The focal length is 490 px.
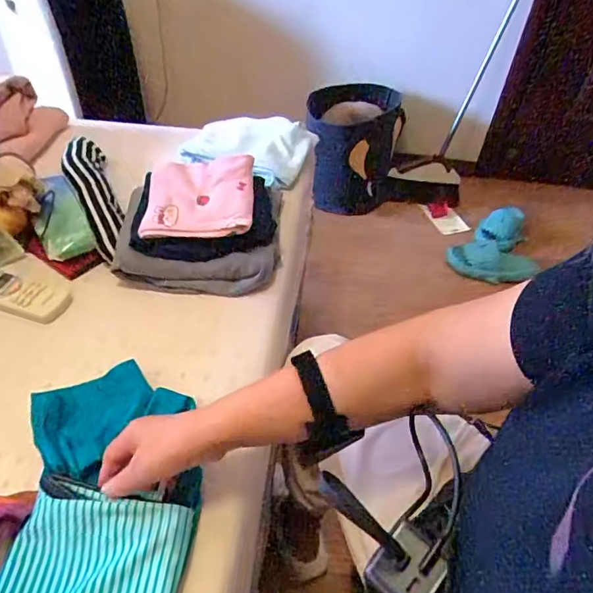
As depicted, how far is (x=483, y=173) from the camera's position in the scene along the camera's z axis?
1.991 m

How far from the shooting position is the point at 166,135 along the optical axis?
1.038m

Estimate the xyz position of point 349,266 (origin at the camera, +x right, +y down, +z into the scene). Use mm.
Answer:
(179, -100, 1631)

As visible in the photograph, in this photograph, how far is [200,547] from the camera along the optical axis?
495 mm

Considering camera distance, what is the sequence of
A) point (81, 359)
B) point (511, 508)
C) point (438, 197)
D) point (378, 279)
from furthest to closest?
point (438, 197) → point (378, 279) → point (81, 359) → point (511, 508)

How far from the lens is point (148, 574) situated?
0.433 metres

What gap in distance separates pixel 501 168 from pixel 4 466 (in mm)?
1978

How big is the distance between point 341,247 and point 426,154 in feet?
1.825

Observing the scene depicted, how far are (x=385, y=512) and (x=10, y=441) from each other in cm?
43.5

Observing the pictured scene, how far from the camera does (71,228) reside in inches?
30.03

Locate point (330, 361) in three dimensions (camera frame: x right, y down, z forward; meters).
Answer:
(0.030, 0.058, 0.438)

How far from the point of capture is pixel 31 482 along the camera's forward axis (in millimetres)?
504

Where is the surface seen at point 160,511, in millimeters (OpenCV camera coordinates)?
(-124, 197, 454)

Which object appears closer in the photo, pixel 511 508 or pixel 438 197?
pixel 511 508

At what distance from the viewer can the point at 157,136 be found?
104.3cm

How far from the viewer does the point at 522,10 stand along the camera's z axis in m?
1.476

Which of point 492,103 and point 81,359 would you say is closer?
point 81,359

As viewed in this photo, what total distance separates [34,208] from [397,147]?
4.585 feet

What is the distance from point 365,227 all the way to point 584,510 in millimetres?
1435

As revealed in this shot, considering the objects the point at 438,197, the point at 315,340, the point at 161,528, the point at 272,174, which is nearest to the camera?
the point at 161,528

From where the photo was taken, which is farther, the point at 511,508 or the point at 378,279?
the point at 378,279

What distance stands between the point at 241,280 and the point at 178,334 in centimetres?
11.5

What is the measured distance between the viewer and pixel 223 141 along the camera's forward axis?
1.003 m
